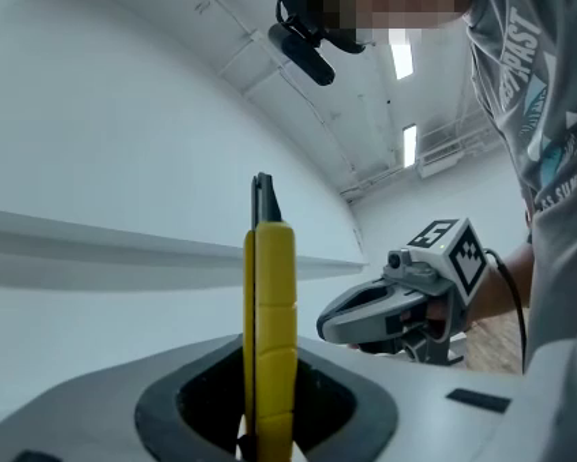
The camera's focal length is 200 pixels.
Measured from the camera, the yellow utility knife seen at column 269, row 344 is 70 mm away.
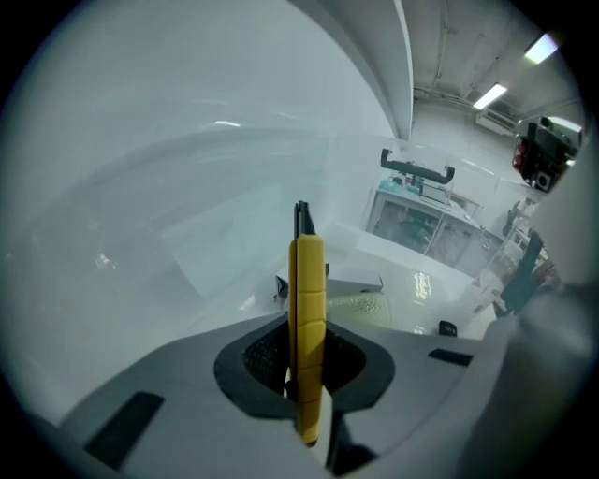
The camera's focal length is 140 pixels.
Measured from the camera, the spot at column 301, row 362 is 63 mm away.
